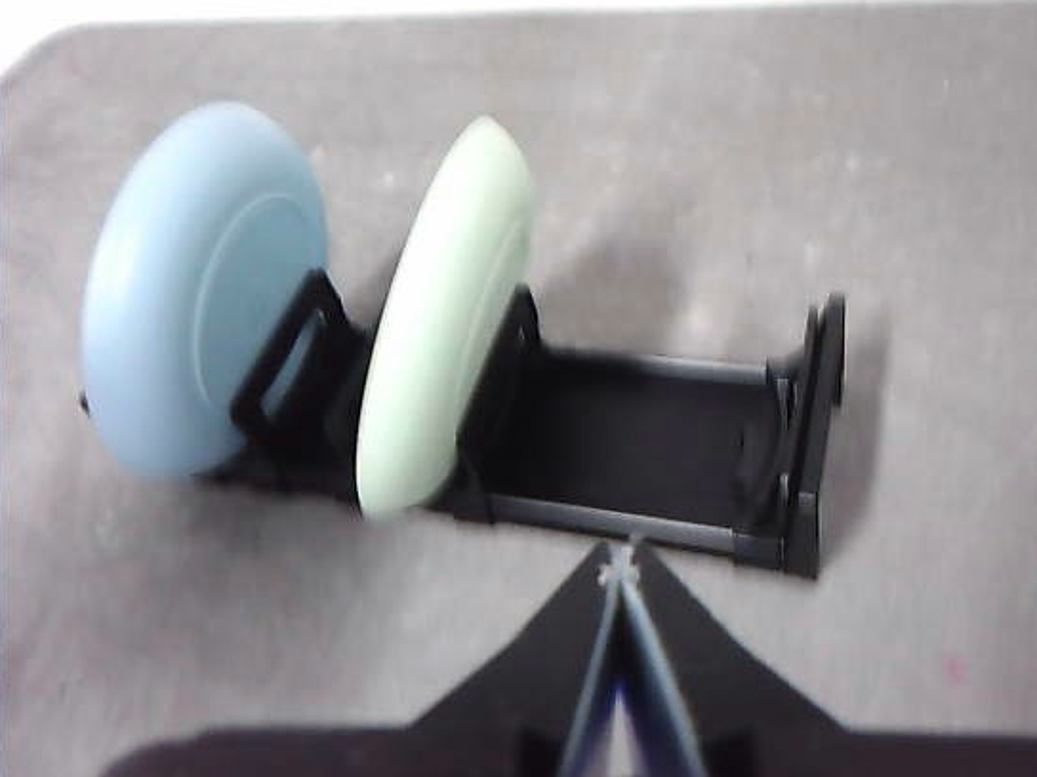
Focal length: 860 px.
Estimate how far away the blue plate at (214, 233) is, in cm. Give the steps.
Real size ≈ 18.2 cm
Edges: (116, 458), (270, 122)
Size in the image = √((270 − 116)² + (458 − 122)²) = 370 px
Depth = focal length × real size ÷ size in the image = 860 × 18.2 ÷ 370 = 42.3 cm
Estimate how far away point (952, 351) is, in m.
0.486
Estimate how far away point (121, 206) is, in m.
0.367
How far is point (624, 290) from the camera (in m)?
0.561
